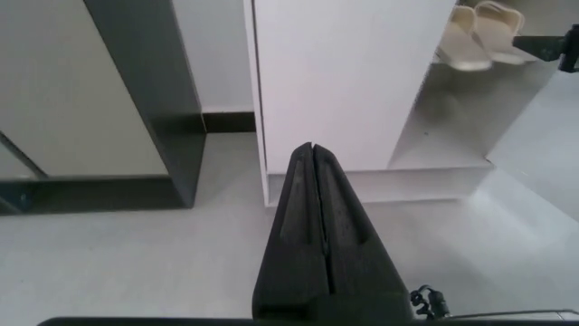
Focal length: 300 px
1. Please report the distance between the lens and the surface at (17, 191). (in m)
The depth is 0.623 m.
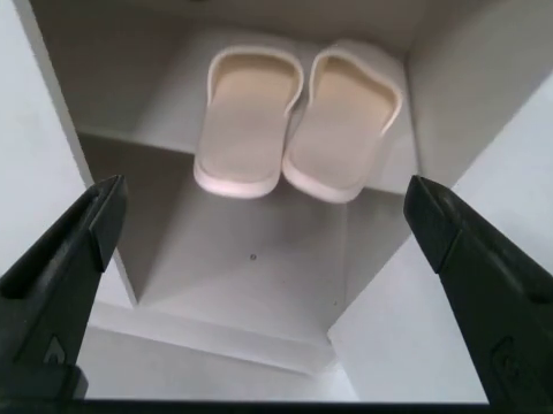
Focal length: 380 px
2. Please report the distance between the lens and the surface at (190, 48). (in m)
The depth is 0.415 m.
